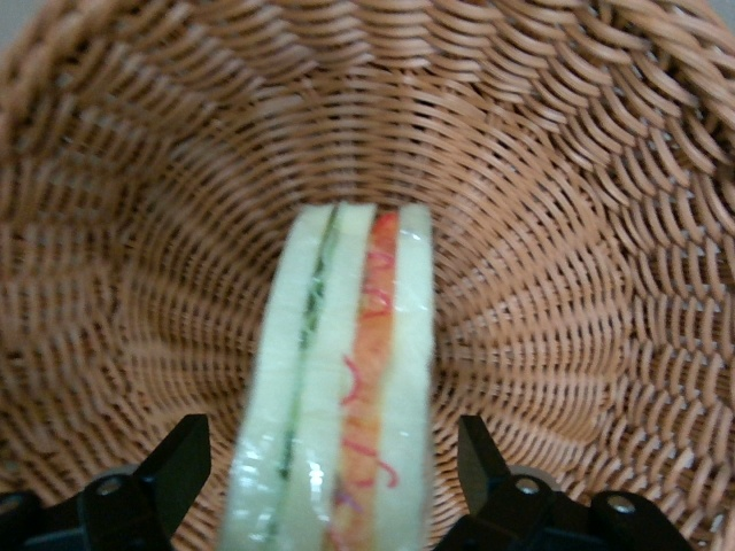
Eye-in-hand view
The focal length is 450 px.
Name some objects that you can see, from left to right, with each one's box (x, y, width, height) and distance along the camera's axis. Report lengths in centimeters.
- brown wicker basket: [0, 0, 735, 551]; 16.6 cm
- wrapped sandwich: [219, 203, 214, 348]; 11.7 cm

